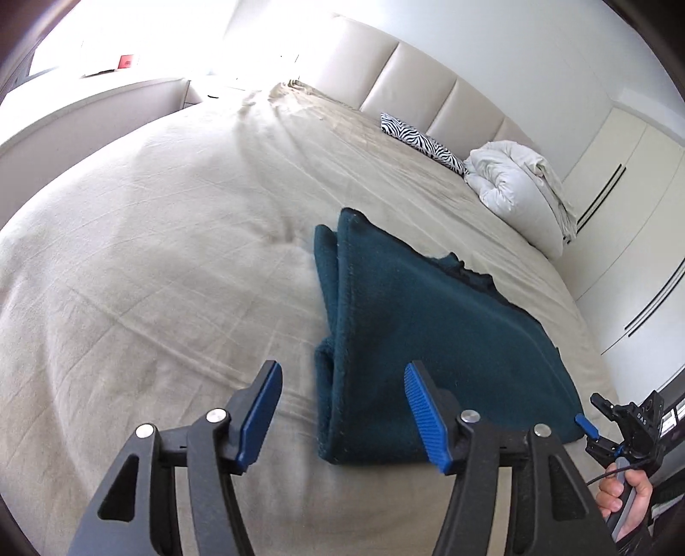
How much farther away does the spot at column 213, row 117 sit than the spot at column 281, row 220? Answer in a sentence. -> The spot at column 213, row 117 sits deeper in the scene than the spot at column 281, row 220, by 126 mm.
Distance of the spot at column 199, row 439 from the lens? Answer in a sentence. -> Measured from the camera, the spot at column 199, row 439 is 63 mm away.
please estimate depth for the spot at column 436, row 121
Answer in a sentence. -> From the viewpoint of this photo, the spot at column 436, row 121 is 1349 mm away.
